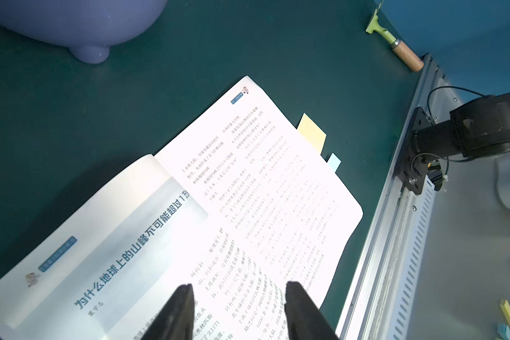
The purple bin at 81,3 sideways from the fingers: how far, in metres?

left: 0.113

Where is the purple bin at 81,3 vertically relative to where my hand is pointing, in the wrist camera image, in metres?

up: 0.109

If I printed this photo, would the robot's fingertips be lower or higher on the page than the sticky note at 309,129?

Lower.

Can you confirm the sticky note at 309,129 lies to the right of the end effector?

Yes.

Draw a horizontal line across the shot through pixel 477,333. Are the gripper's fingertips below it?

No.

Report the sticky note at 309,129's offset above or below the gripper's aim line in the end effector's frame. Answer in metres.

down: 0.026

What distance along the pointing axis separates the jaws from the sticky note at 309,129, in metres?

0.236

